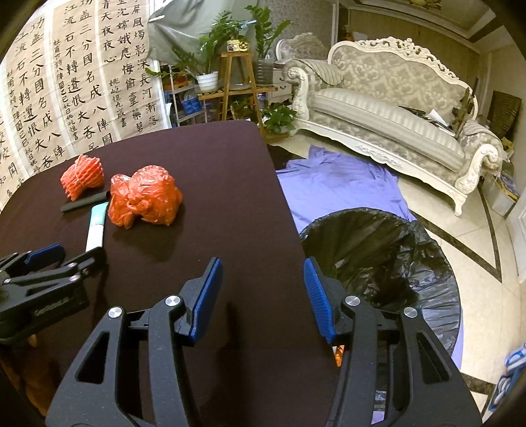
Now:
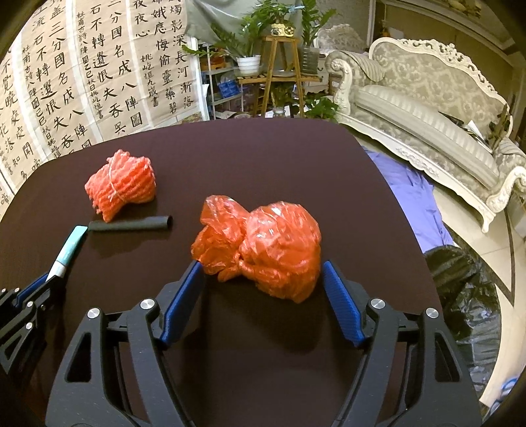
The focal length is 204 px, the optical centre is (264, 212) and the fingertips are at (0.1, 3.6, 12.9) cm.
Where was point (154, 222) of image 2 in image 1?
[98, 197]
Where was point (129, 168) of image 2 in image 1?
[86, 164]
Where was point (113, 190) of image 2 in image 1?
[76, 178]
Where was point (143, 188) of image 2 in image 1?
[94, 176]
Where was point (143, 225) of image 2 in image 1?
[92, 200]
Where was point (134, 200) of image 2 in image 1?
[89, 185]
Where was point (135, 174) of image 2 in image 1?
[89, 167]
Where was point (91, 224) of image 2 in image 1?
[63, 206]
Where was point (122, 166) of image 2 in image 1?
[82, 163]
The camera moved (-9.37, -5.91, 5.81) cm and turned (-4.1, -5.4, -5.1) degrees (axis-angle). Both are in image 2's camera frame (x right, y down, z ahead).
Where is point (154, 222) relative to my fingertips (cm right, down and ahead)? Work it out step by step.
Match in image 1: (98, 197)
Lens distortion: too large to triangulate
Depth by eye ≈ 14.5 cm
Right of the camera ≈ -8.8 cm
Down from the camera ≈ 0.8 cm
Offset = (right, down, depth) - fingertips = (-8.8, 0.8, 14.5) - (0.1, 3.6, 12.9) = (-8.9, -2.8, 1.6) cm
Between the fingers? no
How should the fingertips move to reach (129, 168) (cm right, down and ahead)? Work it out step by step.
Match in image 1: (86, 164)
Lens distortion: too large to triangulate
Depth by eye ≈ 13.7 cm
Right of the camera ≈ -11.0 cm
Down from the camera ≈ -3.6 cm
Offset = (right, down, depth) - fingertips = (-11.0, -3.6, 13.7) - (0.1, 3.6, 12.9) = (-11.1, -7.2, 0.8) cm
Between the fingers? no
